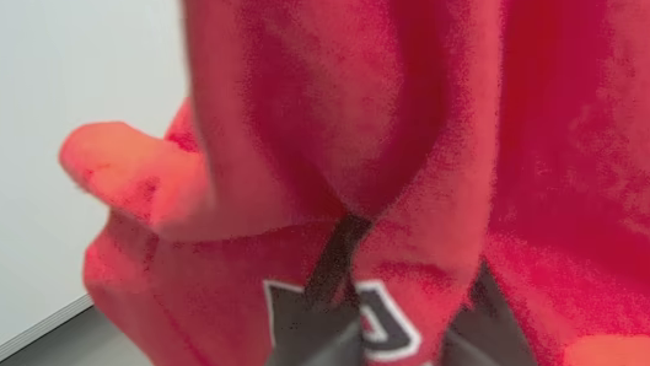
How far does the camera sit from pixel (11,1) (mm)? 507 mm
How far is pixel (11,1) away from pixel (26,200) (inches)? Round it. 7 in
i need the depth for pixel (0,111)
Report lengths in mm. 535 mm
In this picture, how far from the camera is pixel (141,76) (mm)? 616 mm
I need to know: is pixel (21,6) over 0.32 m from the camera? yep
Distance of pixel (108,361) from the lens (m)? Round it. 0.70 m
